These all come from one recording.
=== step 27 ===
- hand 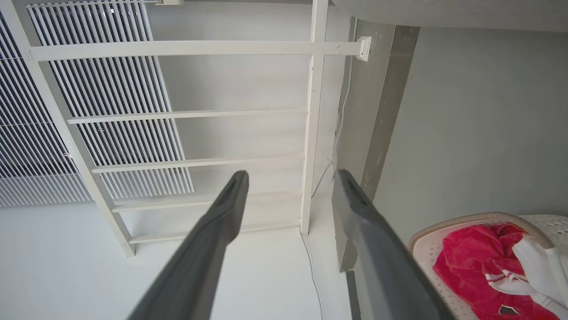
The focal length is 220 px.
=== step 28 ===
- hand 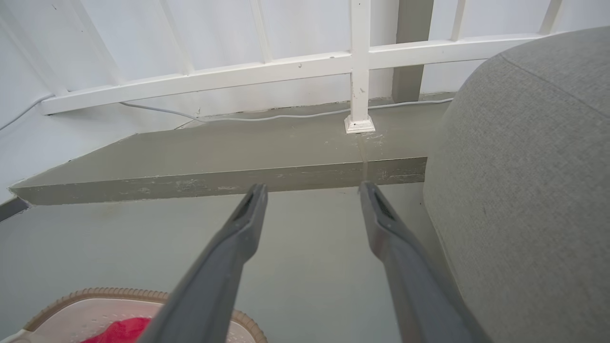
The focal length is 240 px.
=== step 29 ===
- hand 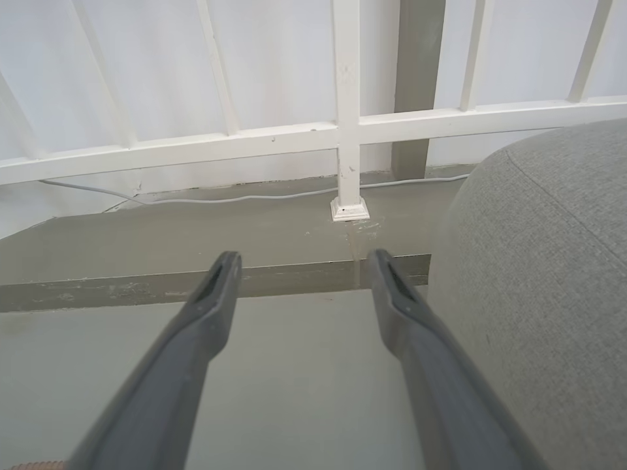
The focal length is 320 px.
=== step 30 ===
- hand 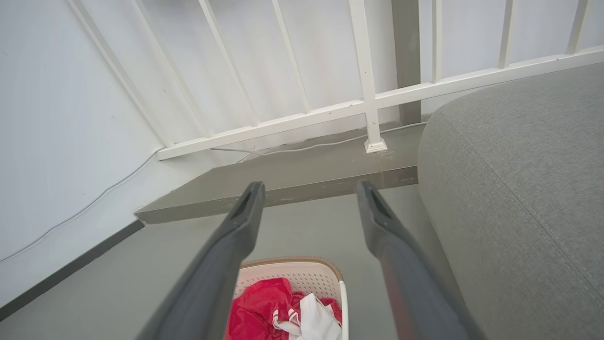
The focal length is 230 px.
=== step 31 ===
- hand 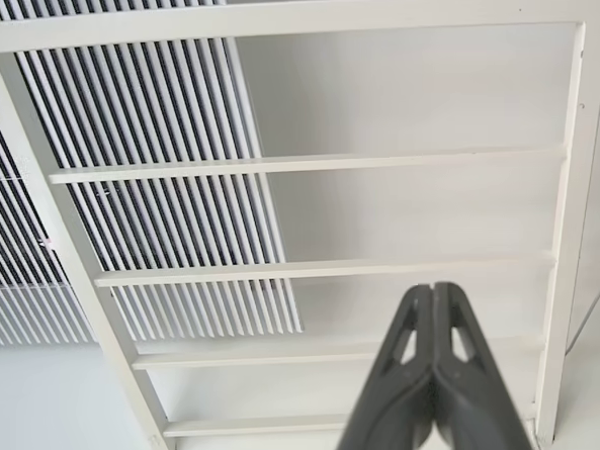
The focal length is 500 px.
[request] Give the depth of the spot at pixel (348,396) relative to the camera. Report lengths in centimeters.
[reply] about 109.0 cm
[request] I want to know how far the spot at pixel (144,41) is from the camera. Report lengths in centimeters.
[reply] about 82.7 cm
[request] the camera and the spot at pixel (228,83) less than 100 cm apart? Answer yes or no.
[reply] yes
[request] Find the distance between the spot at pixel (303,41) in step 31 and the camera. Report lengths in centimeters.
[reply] about 96.4 cm
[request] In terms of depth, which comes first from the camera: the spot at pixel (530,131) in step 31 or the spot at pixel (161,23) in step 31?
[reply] the spot at pixel (161,23) in step 31
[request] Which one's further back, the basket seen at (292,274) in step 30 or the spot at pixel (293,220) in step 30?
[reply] the spot at pixel (293,220) in step 30
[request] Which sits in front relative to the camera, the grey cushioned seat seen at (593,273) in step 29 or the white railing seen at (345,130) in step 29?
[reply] the grey cushioned seat
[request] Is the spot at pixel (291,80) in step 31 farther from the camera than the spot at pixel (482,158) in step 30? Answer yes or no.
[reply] yes
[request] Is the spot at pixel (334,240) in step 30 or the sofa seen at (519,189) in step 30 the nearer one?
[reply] the sofa seen at (519,189) in step 30
